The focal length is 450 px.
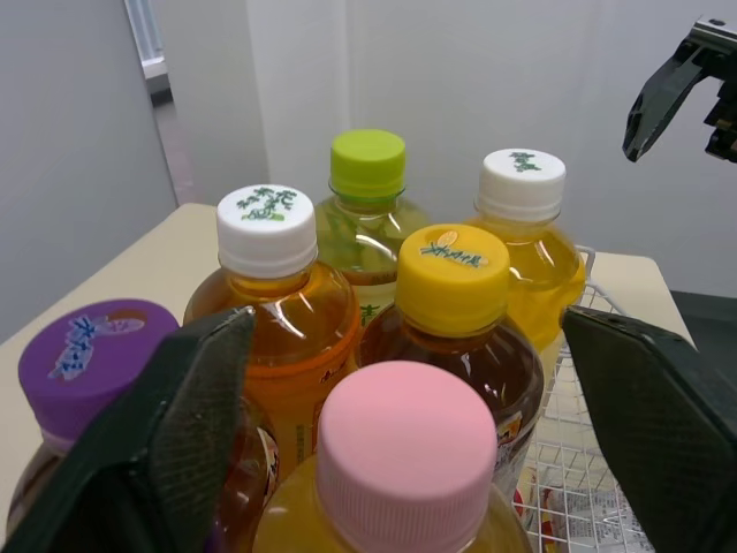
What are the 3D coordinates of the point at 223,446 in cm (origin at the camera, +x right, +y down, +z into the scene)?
(-2.7, 3.1, 8.2)

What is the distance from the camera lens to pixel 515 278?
0.161m

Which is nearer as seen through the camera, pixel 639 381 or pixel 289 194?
pixel 639 381

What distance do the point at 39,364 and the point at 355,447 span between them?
0.067 m

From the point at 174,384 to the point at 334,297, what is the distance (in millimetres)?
82

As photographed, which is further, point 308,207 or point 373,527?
point 308,207

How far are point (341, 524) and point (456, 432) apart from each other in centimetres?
2.4

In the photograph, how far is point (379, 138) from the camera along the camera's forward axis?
0.187m

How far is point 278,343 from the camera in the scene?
13.4 centimetres

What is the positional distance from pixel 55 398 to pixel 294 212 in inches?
2.84

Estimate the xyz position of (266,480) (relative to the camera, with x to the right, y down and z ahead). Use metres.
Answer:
(-0.028, 0.055, 0.122)

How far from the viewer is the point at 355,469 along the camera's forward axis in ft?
0.225

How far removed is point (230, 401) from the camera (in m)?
0.087

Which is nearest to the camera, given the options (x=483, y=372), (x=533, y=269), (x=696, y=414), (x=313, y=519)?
(x=696, y=414)

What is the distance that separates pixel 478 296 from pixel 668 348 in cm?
4.7

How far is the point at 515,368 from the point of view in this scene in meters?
0.130

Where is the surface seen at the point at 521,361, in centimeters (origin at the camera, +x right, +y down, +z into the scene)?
(4.4, 2.4, 13.1)

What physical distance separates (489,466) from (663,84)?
0.654ft

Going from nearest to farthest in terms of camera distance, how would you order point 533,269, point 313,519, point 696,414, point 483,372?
point 696,414 → point 313,519 → point 483,372 → point 533,269

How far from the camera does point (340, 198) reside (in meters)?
0.186

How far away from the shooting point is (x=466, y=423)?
74mm

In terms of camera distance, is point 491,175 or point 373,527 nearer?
point 373,527

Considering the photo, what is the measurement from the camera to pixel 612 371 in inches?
3.25
